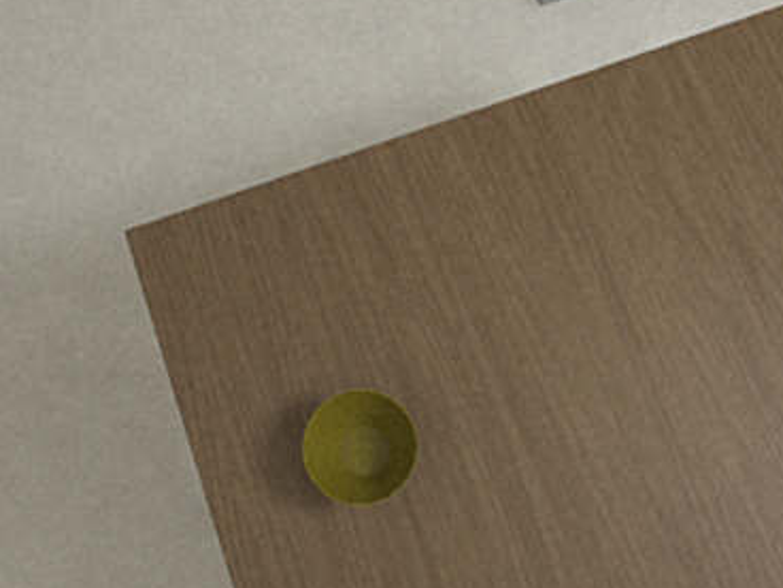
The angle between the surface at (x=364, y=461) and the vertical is 89 deg.
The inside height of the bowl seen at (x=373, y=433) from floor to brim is 6.5 centimeters.
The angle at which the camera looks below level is 75 deg.
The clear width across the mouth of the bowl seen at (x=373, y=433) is 13.2 centimeters.
